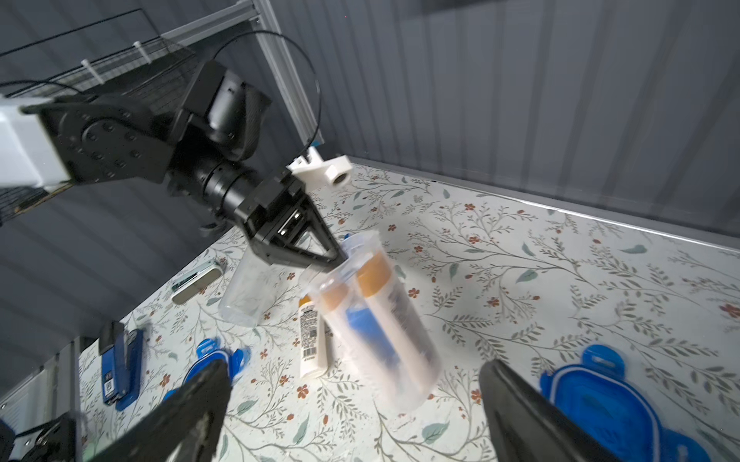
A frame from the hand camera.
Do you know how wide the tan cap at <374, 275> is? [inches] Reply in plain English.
A grasp on the tan cap at <374, 275> requires a jaw opening of about 1.2 inches.

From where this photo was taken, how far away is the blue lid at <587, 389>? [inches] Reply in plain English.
The scene depth at the blue lid at <587, 389> is 10.5 inches.

